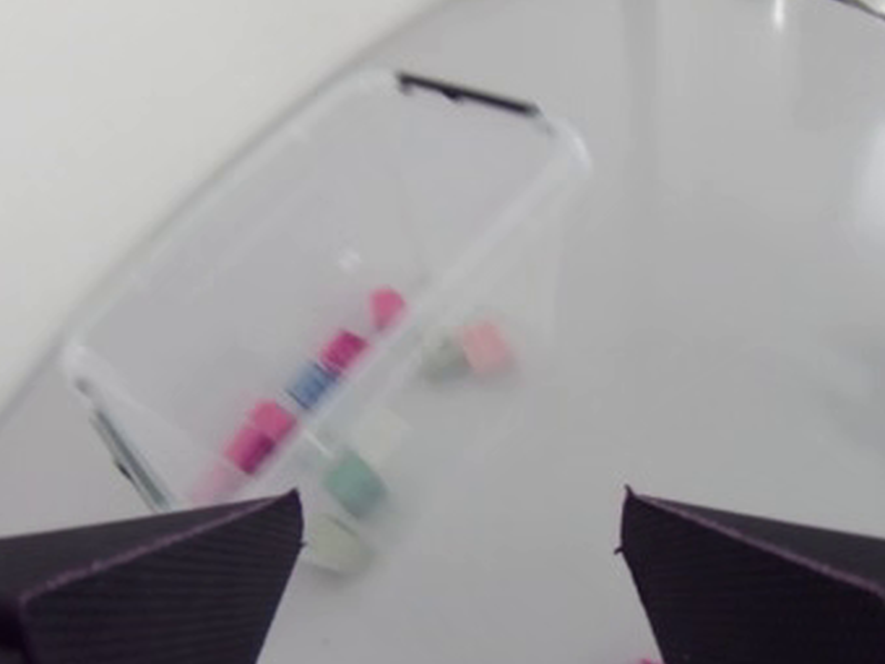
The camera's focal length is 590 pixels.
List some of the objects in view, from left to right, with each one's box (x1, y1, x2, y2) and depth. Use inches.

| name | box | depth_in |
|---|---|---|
| clear plastic container | [62, 70, 588, 549] | 18.0 |
| pink cube | [224, 424, 273, 474] | 15.7 |
| pink cube | [250, 401, 297, 445] | 16.0 |
| light green cube | [302, 513, 372, 573] | 13.7 |
| pink cube | [320, 331, 367, 375] | 17.4 |
| dark green cube | [323, 450, 385, 518] | 15.2 |
| pink cube | [370, 286, 406, 331] | 17.6 |

